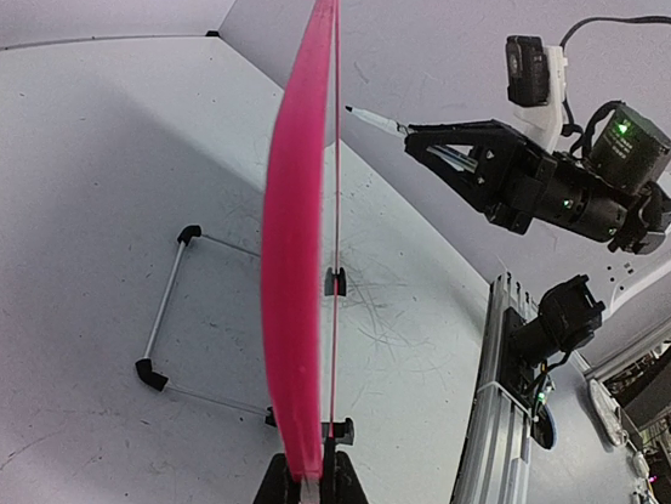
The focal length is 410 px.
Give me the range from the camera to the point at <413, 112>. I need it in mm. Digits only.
691
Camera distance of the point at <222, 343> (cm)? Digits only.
31.3
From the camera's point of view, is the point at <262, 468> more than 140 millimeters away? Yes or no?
yes
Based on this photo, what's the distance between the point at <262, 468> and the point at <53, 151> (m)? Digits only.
0.333
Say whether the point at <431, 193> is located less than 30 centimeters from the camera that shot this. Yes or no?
no
